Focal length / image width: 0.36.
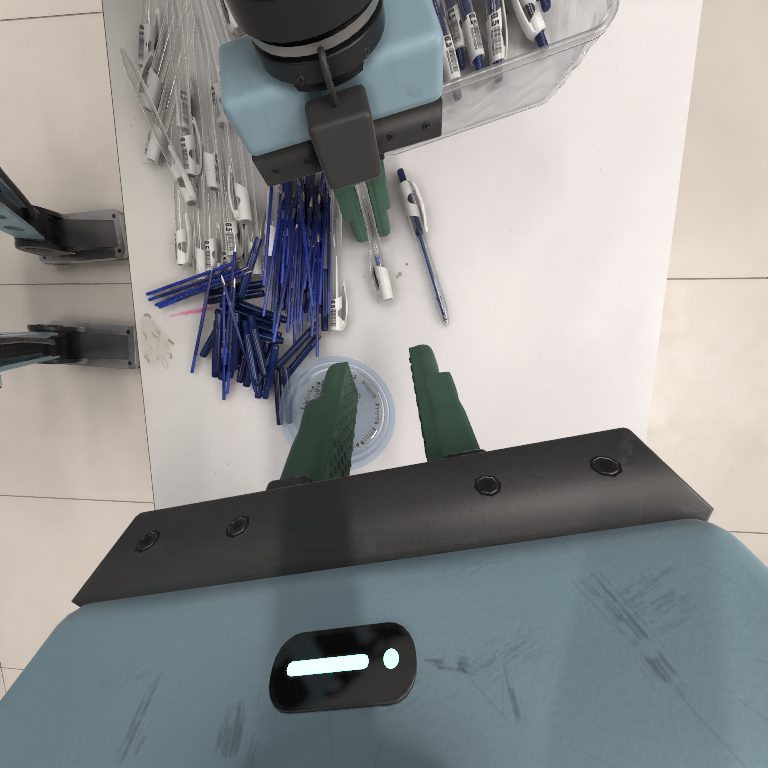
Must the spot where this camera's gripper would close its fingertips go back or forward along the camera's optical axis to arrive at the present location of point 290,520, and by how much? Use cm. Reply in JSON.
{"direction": "back", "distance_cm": 9.1}

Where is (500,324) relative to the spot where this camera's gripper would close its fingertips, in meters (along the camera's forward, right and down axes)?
(0.133, 0.108, -0.049)

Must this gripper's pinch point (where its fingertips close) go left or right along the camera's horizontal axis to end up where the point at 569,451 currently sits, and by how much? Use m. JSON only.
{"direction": "right", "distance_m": 0.036}

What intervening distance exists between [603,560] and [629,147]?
355 millimetres

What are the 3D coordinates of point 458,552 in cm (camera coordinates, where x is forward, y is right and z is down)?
(4.9, 1.2, 2.7)

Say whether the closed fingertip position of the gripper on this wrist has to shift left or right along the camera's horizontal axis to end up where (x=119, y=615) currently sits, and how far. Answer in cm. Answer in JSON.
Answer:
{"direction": "left", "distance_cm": 4.4}

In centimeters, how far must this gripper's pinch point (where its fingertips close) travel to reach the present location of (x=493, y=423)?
18.6

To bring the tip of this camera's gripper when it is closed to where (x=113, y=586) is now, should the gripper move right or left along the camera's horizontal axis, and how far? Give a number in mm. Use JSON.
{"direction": "left", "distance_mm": 50}

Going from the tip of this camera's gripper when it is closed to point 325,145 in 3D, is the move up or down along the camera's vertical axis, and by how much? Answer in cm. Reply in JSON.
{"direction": "up", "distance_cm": 11.4}

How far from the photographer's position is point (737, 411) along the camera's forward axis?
59.9 cm

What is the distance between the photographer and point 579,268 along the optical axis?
0.898 ft

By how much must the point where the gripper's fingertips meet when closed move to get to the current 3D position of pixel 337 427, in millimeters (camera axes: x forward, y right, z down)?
(-43, -16, 22)

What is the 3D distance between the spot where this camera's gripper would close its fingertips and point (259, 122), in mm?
143

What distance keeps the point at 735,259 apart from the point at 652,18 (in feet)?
1.764

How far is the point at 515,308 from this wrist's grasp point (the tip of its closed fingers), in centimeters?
18.8

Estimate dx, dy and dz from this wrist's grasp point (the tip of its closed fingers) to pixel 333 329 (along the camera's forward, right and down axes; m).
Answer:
(0.135, -0.046, -0.045)

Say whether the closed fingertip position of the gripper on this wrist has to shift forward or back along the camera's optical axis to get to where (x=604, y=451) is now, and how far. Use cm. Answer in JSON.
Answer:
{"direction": "back", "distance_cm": 9.5}

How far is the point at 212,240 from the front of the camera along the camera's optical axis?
28.5 centimetres

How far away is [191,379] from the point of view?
0.317 meters

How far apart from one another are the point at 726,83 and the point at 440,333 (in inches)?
29.35
